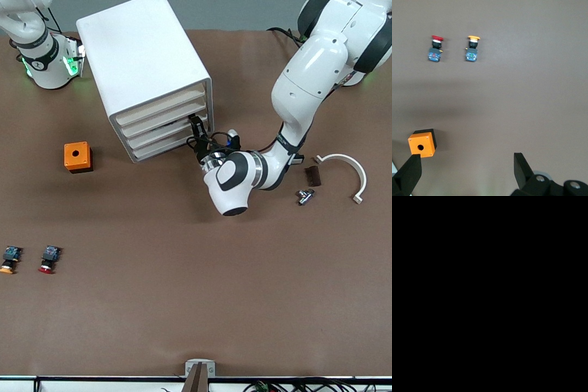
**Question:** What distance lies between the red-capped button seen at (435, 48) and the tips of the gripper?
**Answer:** approximately 41.9 centimeters

